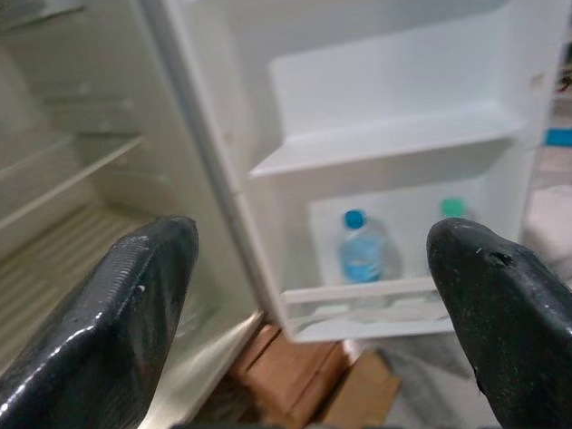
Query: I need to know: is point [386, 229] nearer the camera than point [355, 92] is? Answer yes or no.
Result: no
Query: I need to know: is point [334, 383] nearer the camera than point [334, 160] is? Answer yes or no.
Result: no
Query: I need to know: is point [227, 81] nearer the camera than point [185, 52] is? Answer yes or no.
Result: no
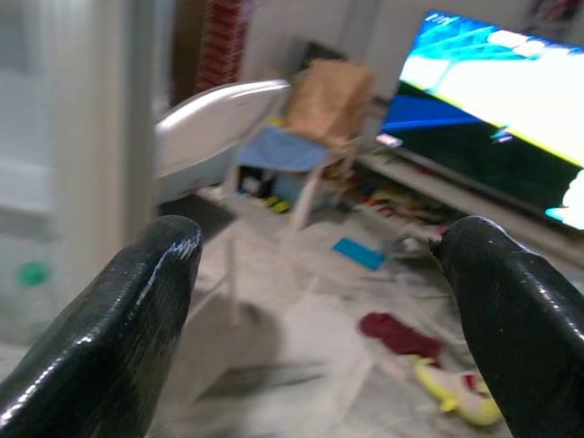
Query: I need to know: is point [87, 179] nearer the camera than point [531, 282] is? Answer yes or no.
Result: no
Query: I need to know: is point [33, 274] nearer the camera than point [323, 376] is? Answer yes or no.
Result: yes
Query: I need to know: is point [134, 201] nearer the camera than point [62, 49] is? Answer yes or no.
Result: no
